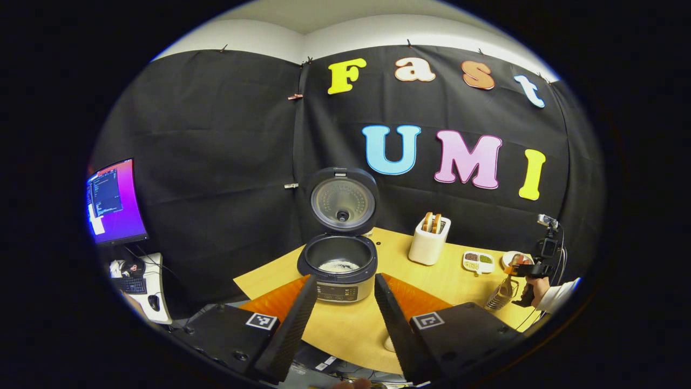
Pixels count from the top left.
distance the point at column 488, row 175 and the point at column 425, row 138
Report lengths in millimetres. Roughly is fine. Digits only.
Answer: 411
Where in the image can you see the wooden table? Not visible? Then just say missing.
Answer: column 356, row 324
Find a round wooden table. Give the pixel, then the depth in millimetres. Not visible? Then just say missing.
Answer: missing
